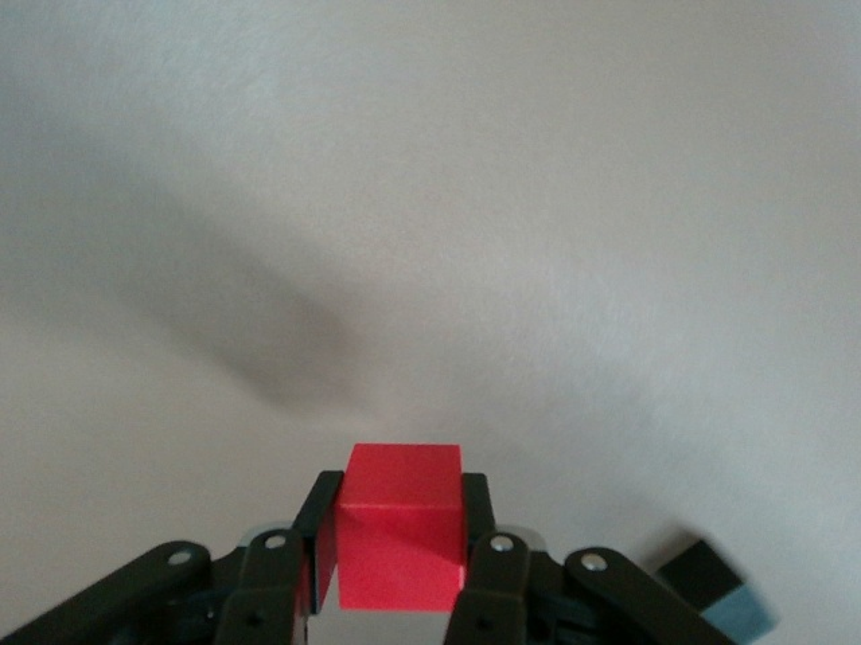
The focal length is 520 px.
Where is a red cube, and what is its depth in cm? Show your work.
Pixel: (401, 526)
Edge pixels: (400, 445), (400, 610)
Size in the image = 610 - 445 = 165 px
True size ≈ 4.7 cm
Depth = focal length · true size / size in the image = 520 · 4.7 / 165 = 14.8 cm
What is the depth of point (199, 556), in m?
0.110
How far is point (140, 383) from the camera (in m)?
0.230
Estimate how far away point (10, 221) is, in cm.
21.3
